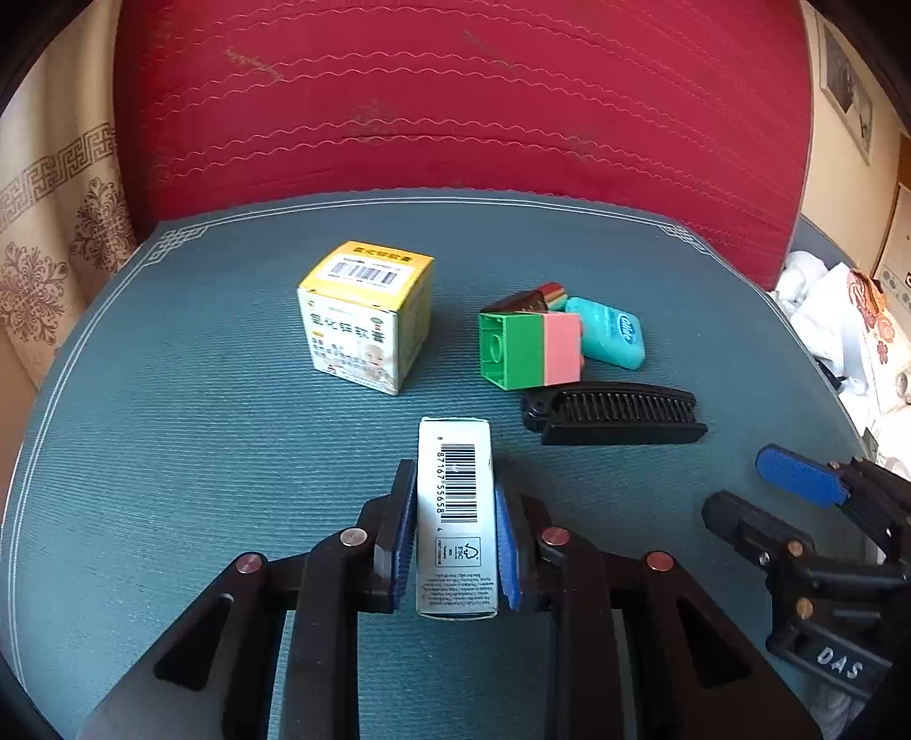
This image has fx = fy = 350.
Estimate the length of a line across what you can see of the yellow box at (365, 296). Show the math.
Real span ≈ 6.3 cm
Opposite edges: (346, 379), (378, 246)
Span in the image = √((378 − 346)² + (379 − 246)²) = 137 px
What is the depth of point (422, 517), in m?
0.10
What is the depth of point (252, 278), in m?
0.23
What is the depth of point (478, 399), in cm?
16.5
